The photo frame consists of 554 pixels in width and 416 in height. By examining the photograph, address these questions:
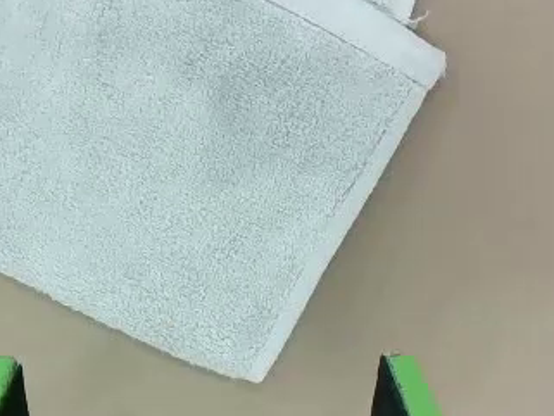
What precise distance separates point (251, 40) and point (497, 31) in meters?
0.093

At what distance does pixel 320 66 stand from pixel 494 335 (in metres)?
0.131

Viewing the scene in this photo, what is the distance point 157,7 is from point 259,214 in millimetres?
87

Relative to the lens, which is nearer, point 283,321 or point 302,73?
point 302,73

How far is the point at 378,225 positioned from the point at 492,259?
5.0 cm

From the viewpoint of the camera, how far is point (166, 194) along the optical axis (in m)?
0.239

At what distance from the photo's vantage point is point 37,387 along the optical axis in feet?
0.868

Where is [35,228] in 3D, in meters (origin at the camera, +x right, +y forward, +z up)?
(-0.099, 0.245, -0.009)

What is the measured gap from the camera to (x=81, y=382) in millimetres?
263

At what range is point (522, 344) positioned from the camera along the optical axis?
0.251 metres

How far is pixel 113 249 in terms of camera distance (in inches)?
9.67

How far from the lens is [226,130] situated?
233 mm

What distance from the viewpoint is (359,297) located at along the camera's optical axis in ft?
0.812

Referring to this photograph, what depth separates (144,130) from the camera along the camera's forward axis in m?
0.234

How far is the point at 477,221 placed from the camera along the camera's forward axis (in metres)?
0.238

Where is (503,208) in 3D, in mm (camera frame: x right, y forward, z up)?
(89, 237, 0)

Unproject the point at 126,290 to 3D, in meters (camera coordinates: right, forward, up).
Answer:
(-0.061, 0.250, -0.034)

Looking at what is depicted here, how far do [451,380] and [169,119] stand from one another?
0.159 meters

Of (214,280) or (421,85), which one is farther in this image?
(214,280)

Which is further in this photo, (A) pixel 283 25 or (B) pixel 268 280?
(B) pixel 268 280

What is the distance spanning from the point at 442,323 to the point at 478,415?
0.051 meters
